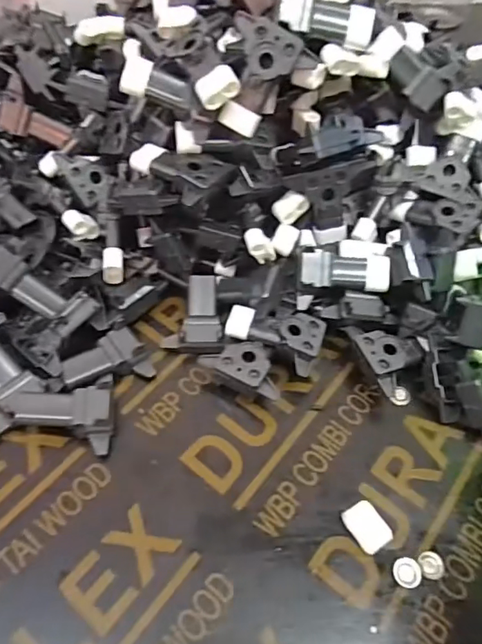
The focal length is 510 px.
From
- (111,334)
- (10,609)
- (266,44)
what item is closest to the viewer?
(10,609)

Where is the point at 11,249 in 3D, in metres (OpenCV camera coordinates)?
(-0.158, -0.050, 0.348)

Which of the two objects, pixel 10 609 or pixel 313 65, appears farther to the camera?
pixel 313 65

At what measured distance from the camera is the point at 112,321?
0.362 meters

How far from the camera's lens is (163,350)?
36.8 centimetres

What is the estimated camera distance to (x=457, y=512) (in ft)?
0.999

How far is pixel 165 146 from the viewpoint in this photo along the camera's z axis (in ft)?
1.190

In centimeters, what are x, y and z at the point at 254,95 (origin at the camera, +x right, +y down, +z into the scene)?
(0.9, -14.7, 32.9)

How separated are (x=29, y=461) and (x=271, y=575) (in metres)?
0.163

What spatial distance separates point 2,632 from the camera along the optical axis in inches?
10.28

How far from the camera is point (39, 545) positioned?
0.287 meters

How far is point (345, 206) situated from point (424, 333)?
0.391 ft

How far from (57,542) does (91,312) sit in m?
0.149

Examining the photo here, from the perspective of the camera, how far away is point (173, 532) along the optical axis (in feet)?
0.961

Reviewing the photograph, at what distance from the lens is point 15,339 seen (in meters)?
0.348

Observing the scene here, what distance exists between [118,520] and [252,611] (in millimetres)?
90

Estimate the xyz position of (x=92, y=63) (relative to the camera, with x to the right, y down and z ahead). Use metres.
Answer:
(-0.128, -0.223, 0.437)

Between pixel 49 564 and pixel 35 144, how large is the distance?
336mm

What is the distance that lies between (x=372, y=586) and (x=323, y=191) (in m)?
0.256

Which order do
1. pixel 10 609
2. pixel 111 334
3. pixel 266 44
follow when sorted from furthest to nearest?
pixel 111 334
pixel 266 44
pixel 10 609

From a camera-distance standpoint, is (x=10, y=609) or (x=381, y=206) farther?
(x=381, y=206)

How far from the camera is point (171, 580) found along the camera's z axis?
278mm
